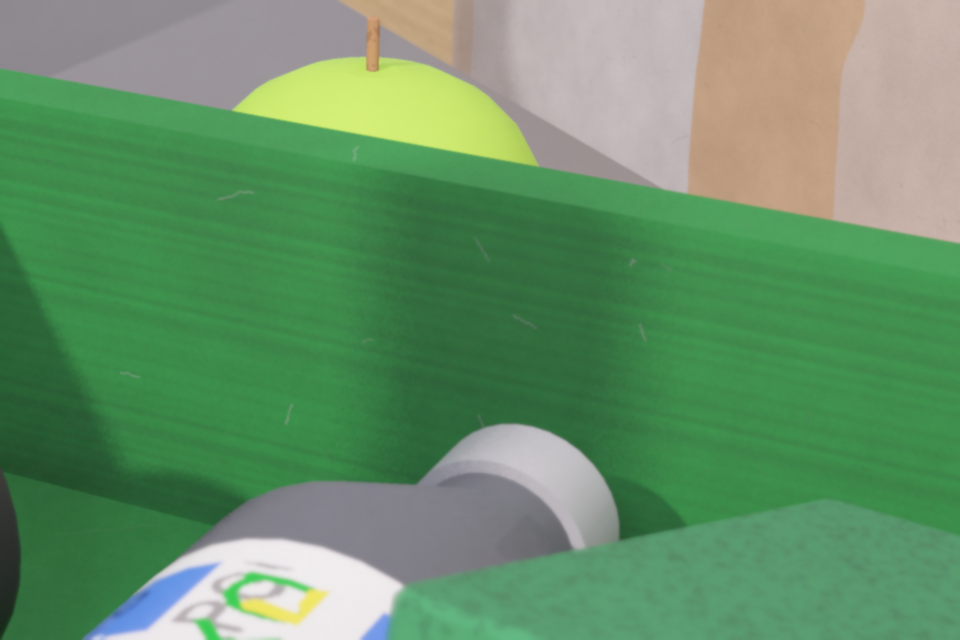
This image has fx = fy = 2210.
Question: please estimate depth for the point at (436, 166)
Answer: About 35.0 centimetres

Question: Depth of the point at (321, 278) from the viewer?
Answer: About 36.0 centimetres

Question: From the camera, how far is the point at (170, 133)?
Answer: About 36.2 centimetres

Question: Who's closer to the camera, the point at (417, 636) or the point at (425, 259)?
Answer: The point at (417, 636)

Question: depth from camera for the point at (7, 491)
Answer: About 30.5 centimetres

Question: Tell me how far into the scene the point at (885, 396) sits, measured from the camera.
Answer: About 32.7 centimetres

